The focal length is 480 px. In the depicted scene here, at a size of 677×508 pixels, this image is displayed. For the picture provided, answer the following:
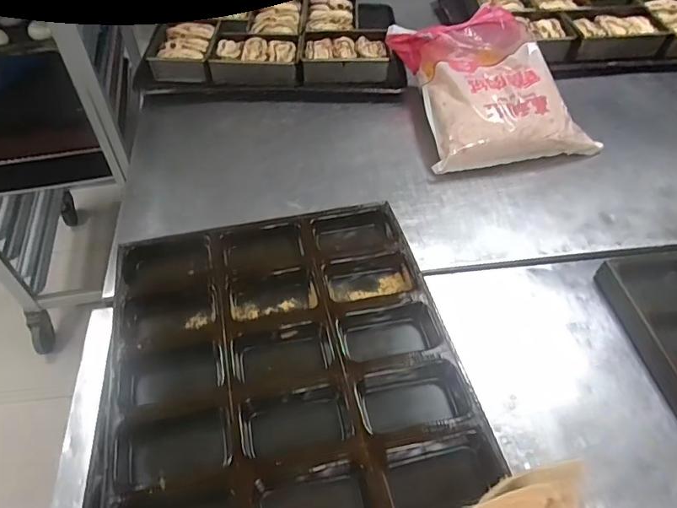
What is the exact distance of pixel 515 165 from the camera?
89.3 cm

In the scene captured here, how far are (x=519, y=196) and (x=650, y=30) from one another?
0.555 meters

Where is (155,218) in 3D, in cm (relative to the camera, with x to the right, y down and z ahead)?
(-30.9, -6.1, 78.3)

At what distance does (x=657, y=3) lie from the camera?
113.8 centimetres

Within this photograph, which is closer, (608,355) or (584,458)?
(584,458)

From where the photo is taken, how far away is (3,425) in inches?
58.18

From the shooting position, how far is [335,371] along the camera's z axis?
1.787 feet

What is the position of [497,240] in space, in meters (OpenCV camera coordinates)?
(0.249, -0.021, 0.771)

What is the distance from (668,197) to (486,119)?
0.329 m

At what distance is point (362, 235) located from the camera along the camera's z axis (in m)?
0.736

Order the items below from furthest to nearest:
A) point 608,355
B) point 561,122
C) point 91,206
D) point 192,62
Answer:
point 91,206
point 192,62
point 561,122
point 608,355

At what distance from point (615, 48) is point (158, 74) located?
0.977m

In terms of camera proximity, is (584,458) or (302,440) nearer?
(302,440)

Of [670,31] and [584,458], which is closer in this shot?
[584,458]

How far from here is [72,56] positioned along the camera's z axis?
2.908 ft

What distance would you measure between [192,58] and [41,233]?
0.853 meters

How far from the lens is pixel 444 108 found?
0.875m

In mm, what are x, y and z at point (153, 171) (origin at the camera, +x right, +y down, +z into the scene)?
(-342, -152, 858)

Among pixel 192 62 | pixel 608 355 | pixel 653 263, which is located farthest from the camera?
pixel 192 62

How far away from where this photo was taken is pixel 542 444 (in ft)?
1.945

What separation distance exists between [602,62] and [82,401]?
1.202 m

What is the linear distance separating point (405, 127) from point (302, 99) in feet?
0.770

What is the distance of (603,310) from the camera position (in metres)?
0.712
